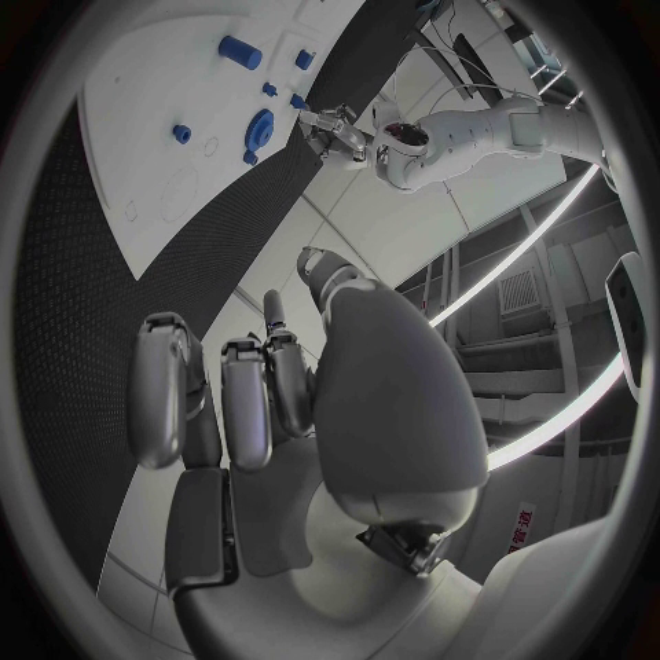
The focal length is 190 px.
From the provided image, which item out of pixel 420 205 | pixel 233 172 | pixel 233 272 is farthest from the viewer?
pixel 420 205

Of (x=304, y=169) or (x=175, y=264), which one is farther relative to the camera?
(x=304, y=169)

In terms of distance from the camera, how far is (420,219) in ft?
4.434

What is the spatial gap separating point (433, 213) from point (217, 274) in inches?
63.50

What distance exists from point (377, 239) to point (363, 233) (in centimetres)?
13.0

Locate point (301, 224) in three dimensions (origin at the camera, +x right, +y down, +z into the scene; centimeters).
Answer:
(-18.0, -64.5, 132.4)

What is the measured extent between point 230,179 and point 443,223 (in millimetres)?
1663

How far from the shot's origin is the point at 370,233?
1511mm

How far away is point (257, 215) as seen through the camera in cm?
53.9

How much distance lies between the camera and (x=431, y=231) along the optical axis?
1.371 m

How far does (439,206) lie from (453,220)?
0.159 meters

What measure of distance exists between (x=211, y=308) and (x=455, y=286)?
3016mm

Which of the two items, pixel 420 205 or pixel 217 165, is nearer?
pixel 217 165

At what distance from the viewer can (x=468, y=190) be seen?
3.660 ft

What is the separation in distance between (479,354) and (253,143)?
2.743 metres

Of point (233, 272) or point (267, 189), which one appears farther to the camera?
point (233, 272)

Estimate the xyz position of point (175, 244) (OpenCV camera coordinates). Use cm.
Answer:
(-23.6, -10.9, 22.3)

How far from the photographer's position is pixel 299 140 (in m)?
0.413

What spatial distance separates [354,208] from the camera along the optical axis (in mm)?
1433

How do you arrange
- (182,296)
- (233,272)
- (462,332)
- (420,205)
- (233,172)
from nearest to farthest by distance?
(233,172) → (182,296) → (233,272) → (420,205) → (462,332)

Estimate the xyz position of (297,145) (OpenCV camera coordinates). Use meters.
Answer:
(-0.080, -0.428, 0.430)

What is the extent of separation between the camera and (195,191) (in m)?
0.195

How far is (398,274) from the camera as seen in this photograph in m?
1.619
